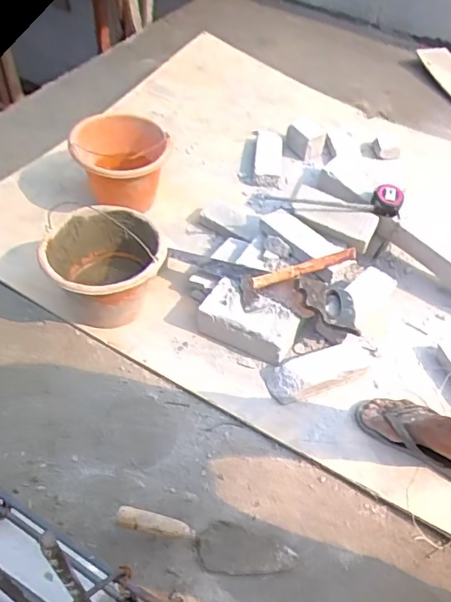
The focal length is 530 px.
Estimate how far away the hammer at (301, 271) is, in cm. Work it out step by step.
Edge pixels: (242, 299), (353, 247)
True size parallel to the image plane ≈ 26.7 cm
Size in the image = √((353 - 242)² + (299 - 247)²) = 123 px
Distance from the camera = focal length · true size / size in the image = 530 · 26.7 / 123 = 115.0 cm
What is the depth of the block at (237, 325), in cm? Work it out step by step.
Edge pixels: (204, 300), (293, 346)
True size parallel to the image plane ≈ 21.8 cm
Size in the image = √((293 - 204)² + (346 - 300)²) = 100 px
Distance from the camera = focal length · true size / size in the image = 530 · 21.8 / 100 = 115.5 cm
